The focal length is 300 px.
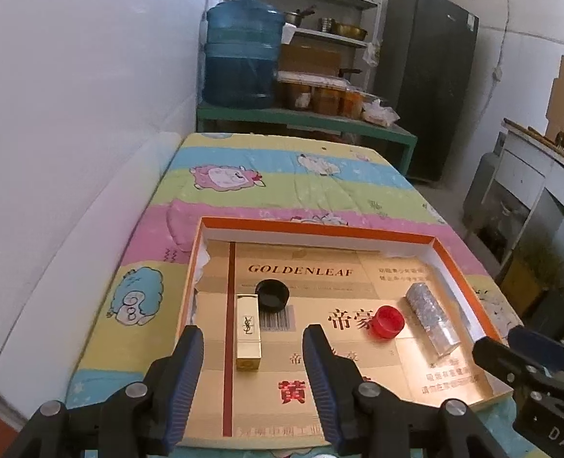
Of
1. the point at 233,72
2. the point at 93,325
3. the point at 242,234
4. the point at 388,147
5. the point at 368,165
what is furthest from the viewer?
the point at 388,147

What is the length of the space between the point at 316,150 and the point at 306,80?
44.5 cm

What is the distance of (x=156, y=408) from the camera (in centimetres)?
6.5

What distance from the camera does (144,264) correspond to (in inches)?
11.06

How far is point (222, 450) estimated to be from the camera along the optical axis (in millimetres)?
147

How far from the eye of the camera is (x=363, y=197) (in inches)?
19.56

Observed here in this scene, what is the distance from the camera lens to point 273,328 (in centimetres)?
23.7

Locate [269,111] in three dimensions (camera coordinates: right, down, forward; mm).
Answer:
(-36, -394, 940)

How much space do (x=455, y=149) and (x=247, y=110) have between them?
1.926 metres

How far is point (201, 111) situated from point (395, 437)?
39.11 inches

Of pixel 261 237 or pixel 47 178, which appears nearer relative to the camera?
pixel 47 178

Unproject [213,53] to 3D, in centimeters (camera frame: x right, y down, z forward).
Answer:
(-21.2, -59.2, 84.9)

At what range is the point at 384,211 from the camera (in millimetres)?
465

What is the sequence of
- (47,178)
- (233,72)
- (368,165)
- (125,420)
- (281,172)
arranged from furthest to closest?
(233,72) → (368,165) → (281,172) → (47,178) → (125,420)

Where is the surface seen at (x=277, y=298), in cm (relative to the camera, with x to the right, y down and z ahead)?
(-0.3, 5.9, 25.0)

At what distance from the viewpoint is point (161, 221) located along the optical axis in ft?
1.144

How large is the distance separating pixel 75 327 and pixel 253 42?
95.6cm

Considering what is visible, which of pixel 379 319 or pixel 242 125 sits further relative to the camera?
pixel 242 125

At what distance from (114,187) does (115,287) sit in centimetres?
10.7

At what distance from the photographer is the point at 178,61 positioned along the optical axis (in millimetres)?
529

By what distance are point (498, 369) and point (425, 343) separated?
13.0 centimetres

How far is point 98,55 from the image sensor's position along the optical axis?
19.5 cm

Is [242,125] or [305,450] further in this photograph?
[242,125]
